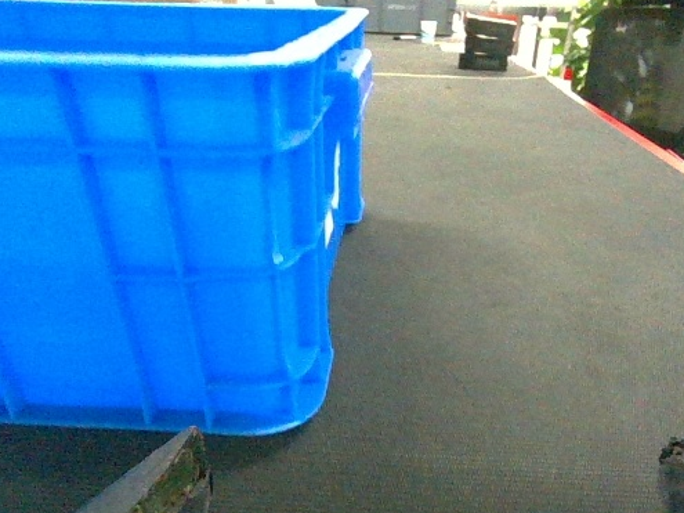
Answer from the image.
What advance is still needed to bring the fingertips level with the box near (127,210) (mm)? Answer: 121 millimetres
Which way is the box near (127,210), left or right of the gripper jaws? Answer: left
